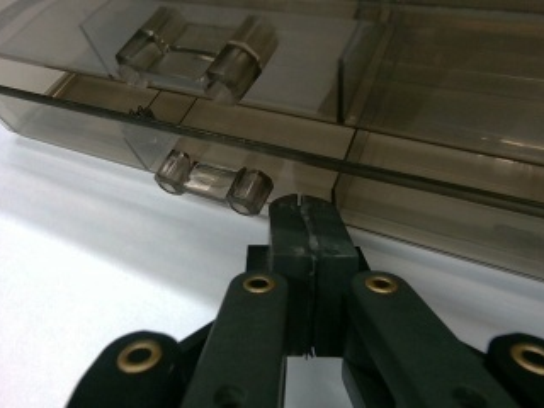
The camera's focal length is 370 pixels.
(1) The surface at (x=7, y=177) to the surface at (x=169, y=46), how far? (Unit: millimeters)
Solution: Looks like 111mm.
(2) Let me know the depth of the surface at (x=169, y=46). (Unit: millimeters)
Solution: I'd say 89mm.
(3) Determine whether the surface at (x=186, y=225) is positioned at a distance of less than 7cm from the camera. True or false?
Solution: False.
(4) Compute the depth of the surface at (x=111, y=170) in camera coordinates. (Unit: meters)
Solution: 0.146m from the camera.
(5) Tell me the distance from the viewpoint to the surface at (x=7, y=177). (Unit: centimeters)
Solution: The depth is 15.3cm.
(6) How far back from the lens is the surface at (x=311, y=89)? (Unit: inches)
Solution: Maybe 3.3in.
